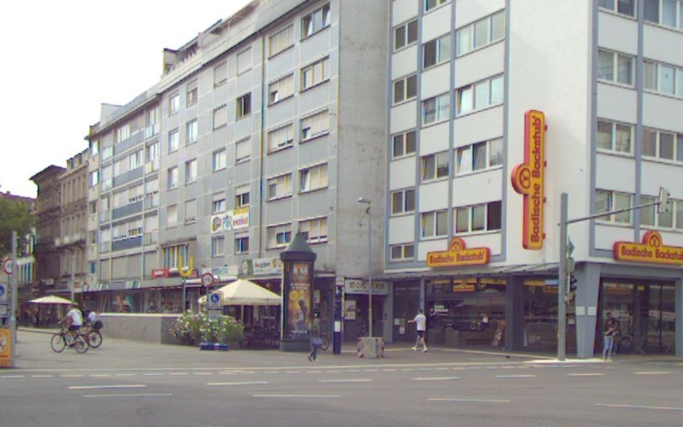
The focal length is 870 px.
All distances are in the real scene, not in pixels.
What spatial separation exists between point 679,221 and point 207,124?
110 feet

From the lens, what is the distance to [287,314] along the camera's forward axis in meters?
39.1

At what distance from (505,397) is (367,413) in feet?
10.3

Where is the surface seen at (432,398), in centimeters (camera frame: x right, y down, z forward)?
(138, 270, 1301)

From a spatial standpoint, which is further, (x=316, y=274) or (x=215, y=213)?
(x=215, y=213)

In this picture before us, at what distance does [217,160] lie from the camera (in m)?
59.3

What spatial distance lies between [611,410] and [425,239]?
3251 centimetres

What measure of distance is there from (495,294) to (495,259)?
9838 millimetres

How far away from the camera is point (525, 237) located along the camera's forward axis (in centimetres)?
3690

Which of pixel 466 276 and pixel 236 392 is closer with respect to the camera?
pixel 236 392

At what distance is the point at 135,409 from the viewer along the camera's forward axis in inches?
438

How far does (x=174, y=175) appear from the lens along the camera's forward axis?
66312mm

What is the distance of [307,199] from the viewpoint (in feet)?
159

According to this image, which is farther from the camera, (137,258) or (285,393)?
(137,258)

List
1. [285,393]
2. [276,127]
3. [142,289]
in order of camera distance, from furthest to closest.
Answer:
[142,289] → [276,127] → [285,393]

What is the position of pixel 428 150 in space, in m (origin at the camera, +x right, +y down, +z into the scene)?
(4.47, -3.09, 45.88)

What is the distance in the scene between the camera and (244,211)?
5535cm

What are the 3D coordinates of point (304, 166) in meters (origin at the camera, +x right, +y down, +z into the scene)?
(-2.18, -2.49, 49.56)

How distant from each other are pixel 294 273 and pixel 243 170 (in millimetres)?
17801

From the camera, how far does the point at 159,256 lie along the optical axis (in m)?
67.3

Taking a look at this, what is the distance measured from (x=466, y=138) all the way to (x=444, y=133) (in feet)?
5.61

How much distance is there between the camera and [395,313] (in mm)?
46831

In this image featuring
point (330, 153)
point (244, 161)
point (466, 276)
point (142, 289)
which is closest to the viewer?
point (466, 276)
